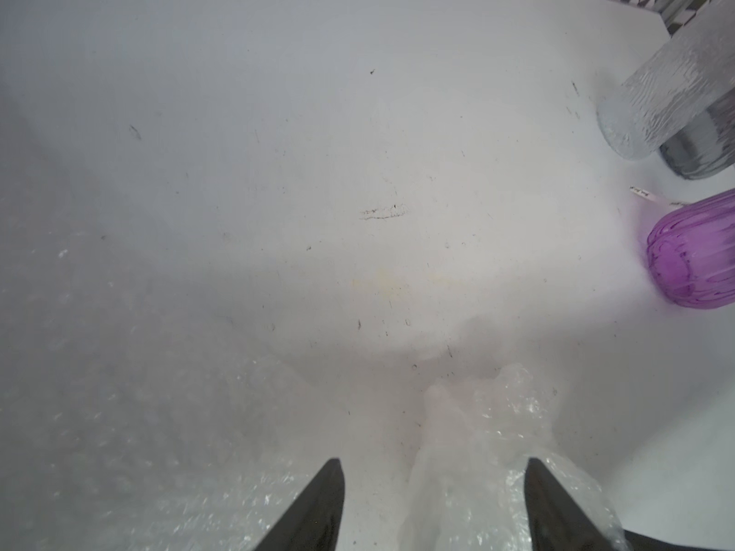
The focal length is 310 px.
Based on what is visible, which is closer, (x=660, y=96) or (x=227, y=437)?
(x=227, y=437)

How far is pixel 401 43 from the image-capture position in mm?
301

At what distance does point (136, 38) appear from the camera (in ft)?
0.773

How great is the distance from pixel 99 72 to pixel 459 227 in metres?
0.259

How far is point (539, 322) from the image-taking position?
9.71 inches

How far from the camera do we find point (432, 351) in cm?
21.6

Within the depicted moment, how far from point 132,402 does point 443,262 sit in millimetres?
202

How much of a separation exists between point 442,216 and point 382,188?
2.09 inches

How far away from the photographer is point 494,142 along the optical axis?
289mm

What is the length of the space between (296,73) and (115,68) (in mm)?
114

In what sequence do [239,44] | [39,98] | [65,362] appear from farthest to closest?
[239,44] → [39,98] → [65,362]

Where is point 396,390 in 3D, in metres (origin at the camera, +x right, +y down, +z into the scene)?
(0.020, 0.072, 0.202)

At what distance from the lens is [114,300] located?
7.08 inches

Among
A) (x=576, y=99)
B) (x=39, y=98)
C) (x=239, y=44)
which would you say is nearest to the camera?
(x=39, y=98)

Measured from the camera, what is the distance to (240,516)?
0.537ft

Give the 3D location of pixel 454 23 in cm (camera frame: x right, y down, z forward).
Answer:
(9.5, -25.3, 32.9)

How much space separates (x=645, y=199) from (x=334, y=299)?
384mm

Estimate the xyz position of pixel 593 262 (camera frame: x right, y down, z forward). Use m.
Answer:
(0.226, -0.012, 0.282)

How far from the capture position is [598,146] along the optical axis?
0.334 metres

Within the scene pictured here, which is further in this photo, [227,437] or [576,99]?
[576,99]

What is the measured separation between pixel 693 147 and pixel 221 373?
0.555m

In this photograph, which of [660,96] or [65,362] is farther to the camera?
[660,96]

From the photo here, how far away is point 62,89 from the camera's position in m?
0.212
